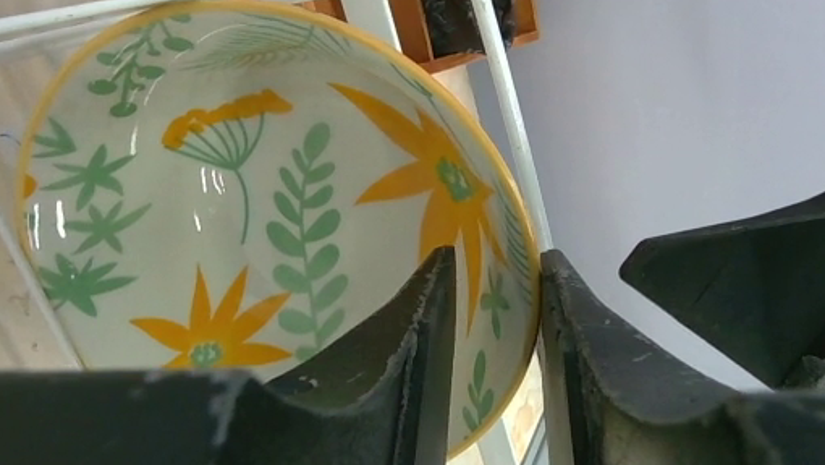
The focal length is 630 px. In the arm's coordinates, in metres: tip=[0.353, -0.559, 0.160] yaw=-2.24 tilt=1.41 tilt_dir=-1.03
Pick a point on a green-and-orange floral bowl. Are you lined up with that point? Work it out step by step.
Green-and-orange floral bowl: pixel (243, 170)
Going straight down, the gripper lands at: (497, 265)
Error right in the image ≈ -0.015 m
Error up in the image ≈ 0.030 m
Image right, in the arm's axes = (cos(yaw), sin(yaw)) = (cos(-2.24), sin(-2.24)) = (-0.620, -0.784)
Image up, in the arm's axes = (-sin(yaw), cos(yaw)) = (0.784, -0.620)
Move = error right * image right + error up * image up = -0.015 * (-0.620, -0.784) + 0.030 * (0.784, -0.620) = (0.033, -0.007) m
Goal = tip + move = (0.353, -0.559) + (0.033, -0.007) = (0.386, -0.566) m
Distance to move = sqrt(0.033^2 + (-0.007)^2) = 0.034 m
Lined up (within 0.02 m)? 0.034 >= 0.02, so no
